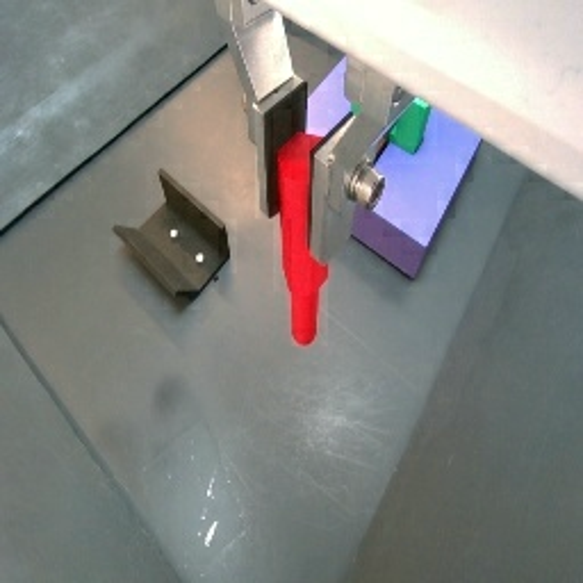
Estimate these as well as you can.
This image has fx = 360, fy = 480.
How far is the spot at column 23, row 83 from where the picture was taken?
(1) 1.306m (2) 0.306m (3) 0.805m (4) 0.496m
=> 4
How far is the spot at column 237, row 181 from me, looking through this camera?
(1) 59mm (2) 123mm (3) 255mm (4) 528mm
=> 4
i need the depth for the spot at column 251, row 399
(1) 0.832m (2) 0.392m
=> 2
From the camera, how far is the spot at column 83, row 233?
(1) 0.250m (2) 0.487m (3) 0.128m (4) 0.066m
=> 2
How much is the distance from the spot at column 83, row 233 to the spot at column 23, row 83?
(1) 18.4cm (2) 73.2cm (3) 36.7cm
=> 1
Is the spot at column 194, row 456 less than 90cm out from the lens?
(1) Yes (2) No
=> 1
